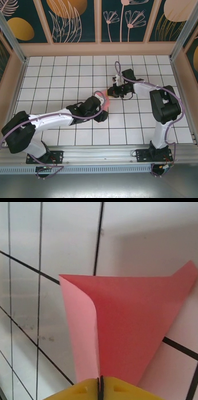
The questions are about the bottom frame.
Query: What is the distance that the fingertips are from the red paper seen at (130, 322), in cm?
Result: approximately 4.6 centimetres
